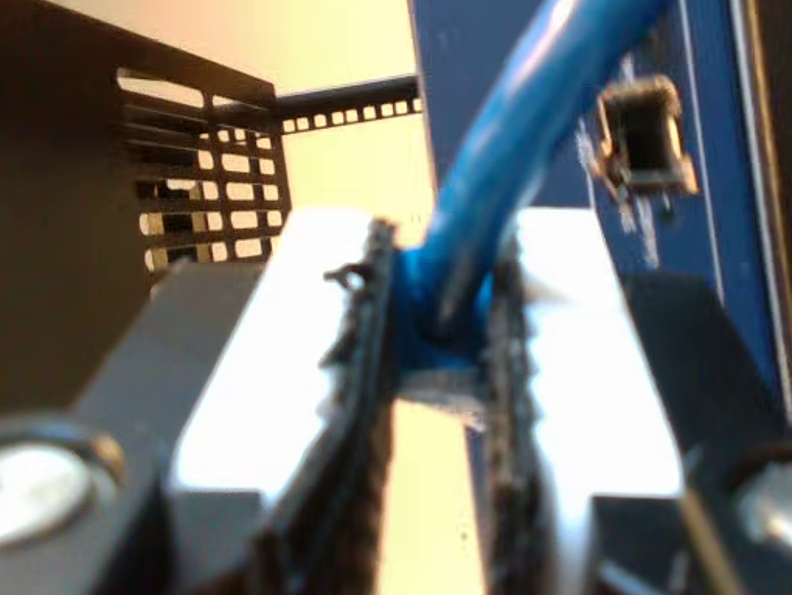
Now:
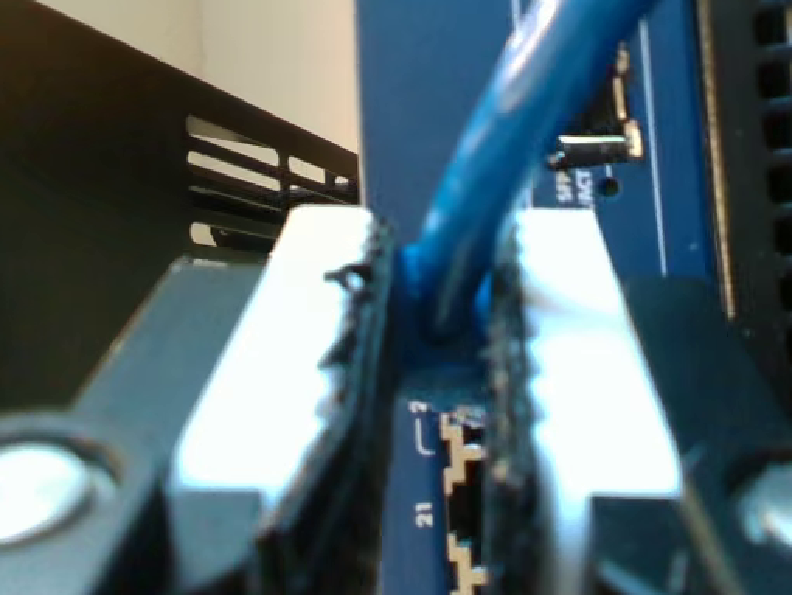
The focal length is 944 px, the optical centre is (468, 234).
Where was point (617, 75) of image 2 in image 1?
[671, 117]
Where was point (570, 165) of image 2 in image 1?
[634, 200]
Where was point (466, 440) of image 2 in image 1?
hidden
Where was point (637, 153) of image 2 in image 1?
[693, 189]
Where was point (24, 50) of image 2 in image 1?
out of view
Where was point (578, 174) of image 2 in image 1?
[641, 208]
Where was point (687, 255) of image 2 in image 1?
[739, 277]
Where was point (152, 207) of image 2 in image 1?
[96, 169]
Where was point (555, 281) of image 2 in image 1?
moved
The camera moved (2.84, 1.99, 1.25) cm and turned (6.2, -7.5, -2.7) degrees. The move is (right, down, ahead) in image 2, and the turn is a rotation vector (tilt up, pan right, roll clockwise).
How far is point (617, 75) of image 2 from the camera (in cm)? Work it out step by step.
Match in image 1: (671, 117)
Lens distortion: small
Corrected for the turn = (671, 117) rotated by (-6.2, 7.5, 2.7) degrees = (806, 230)
Parallax in x = 806 - 617 = 189 px
Pixels from centre = 806 - 468 = 338 px
Depth = (focal length * move right - pixels from centre * move ahead) / parallax = (944 * 2.84 - 338 * 1.25) / 189 = (2680.96 - 422.5) / 189 = 2258.46 / 189 = 11.9 cm
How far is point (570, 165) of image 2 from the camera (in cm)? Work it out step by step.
Match in image 1: (634, 200)
Lens distortion: small
Corrected for the turn = (634, 200) rotated by (-6.2, 7.5, 2.7) degrees = (765, 314)
Parallax in x = 765 - 570 = 195 px
Pixels from centre = 765 - 468 = 297 px
Depth = (focal length * move right - pixels from centre * move ahead) / parallax = (944 * 2.84 - 297 * 1.25) / 195 = (2680.96 - 371.25) / 195 = 2309.71 / 195 = 11.8 cm
